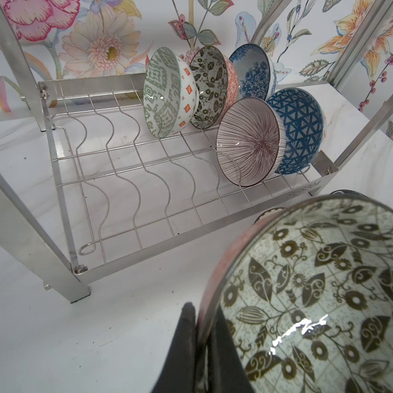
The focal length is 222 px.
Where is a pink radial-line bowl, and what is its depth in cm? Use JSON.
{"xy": [248, 143], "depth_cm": 34.4}
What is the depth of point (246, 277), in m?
0.13
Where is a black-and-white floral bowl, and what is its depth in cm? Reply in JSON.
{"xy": [334, 298], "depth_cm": 13.2}
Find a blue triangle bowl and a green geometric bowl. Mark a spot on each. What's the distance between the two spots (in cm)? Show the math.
Blue triangle bowl: at (296, 132), depth ≈ 31.3 cm
Green geometric bowl: at (164, 94), depth ≈ 37.8 cm
Difference across the image ≈ 21.3 cm
Depth difference = 37.8 − 31.3 = 6.5 cm
Distance = √(difference across the image² + depth difference²) = √(21.3² + 6.5²) = 22.3 cm
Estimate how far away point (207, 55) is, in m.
0.36
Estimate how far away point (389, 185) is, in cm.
44.3
